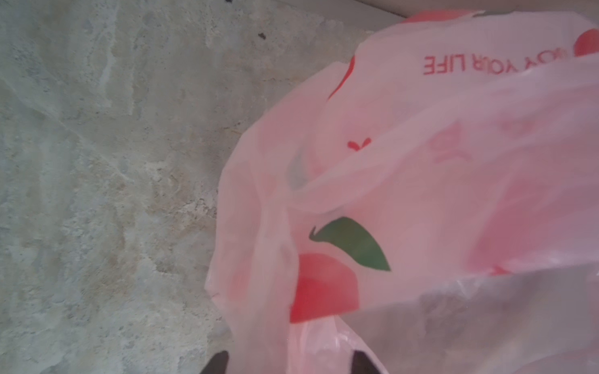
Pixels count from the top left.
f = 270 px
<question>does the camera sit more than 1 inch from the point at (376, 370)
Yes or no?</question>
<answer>Yes</answer>
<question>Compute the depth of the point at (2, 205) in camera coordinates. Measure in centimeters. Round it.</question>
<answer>Approximately 16 centimeters</answer>
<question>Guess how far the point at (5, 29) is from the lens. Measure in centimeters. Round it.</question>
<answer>Approximately 16 centimeters</answer>
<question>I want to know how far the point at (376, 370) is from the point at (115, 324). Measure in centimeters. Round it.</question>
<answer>Approximately 17 centimeters</answer>
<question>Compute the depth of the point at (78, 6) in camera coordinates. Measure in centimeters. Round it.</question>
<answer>Approximately 17 centimeters</answer>
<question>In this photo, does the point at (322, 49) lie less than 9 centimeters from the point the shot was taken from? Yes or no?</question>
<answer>No</answer>
